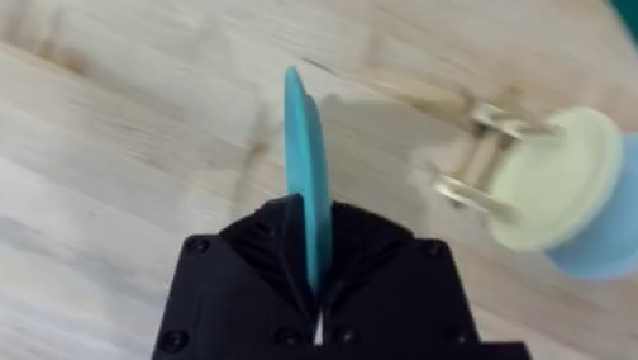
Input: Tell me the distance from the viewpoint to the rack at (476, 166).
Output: About 396 mm from the camera.
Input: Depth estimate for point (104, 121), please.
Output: 390 mm or so.
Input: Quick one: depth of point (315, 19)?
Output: Its depth is about 386 mm.
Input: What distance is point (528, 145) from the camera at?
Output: About 375 mm from the camera.
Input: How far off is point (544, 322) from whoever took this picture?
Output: Point (544, 322) sits about 420 mm away.
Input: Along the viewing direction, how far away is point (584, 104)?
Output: Looks like 400 mm.
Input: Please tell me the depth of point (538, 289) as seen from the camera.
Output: About 417 mm.
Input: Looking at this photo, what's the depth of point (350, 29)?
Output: It's 388 mm away.
